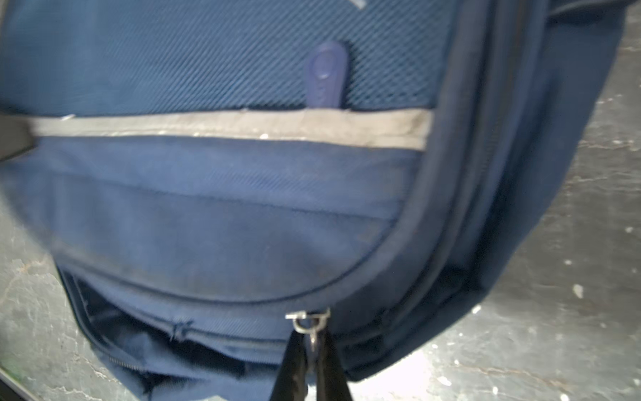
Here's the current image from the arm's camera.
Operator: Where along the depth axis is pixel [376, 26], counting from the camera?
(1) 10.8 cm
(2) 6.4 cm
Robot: (2)
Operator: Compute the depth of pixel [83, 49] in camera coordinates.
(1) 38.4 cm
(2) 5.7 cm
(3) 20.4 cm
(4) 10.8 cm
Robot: (4)
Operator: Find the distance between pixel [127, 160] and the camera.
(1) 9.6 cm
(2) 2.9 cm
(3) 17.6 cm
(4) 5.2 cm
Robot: (1)
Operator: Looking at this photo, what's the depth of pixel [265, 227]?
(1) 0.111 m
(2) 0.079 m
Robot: (2)
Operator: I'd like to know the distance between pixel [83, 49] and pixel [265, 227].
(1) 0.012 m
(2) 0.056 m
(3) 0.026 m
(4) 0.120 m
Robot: (4)
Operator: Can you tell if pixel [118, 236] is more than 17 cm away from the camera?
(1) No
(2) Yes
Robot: (1)
